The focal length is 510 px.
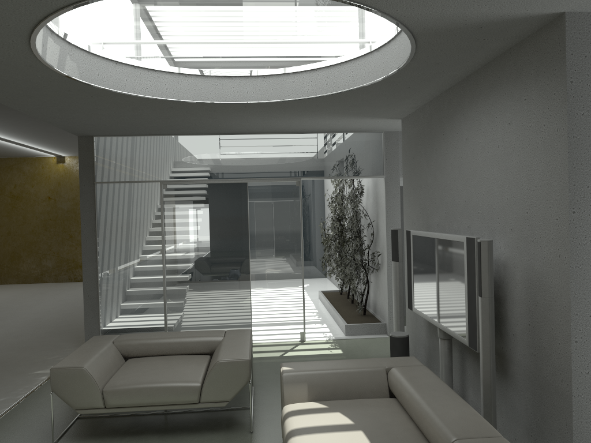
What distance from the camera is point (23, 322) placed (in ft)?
27.2

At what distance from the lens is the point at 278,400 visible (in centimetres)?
455

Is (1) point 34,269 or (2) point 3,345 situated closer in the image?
(2) point 3,345

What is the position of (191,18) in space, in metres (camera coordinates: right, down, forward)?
(-0.69, -1.35, 3.39)

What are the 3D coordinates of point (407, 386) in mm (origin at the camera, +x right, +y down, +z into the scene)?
(689, 1021, 3159)

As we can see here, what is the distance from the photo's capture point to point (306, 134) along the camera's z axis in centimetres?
663

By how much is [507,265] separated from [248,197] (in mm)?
3748

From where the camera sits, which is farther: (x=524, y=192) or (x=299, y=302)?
(x=299, y=302)

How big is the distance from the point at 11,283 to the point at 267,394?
11146 mm

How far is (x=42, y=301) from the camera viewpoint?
10415 mm

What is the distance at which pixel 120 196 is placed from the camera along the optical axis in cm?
647

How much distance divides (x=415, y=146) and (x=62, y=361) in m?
3.86

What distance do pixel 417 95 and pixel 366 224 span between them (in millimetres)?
3479

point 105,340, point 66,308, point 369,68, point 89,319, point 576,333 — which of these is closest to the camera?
point 576,333

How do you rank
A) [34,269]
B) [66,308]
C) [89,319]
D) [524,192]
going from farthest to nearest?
[34,269]
[66,308]
[89,319]
[524,192]

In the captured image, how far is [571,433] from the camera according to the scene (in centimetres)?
279

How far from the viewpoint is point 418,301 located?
469 cm

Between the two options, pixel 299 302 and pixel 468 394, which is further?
pixel 299 302

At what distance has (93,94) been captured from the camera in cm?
427

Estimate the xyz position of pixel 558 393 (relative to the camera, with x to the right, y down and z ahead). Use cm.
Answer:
(149, 97, 289)

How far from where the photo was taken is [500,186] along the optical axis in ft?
11.5

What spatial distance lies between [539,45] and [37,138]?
32.3 ft

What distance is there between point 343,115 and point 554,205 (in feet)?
9.75
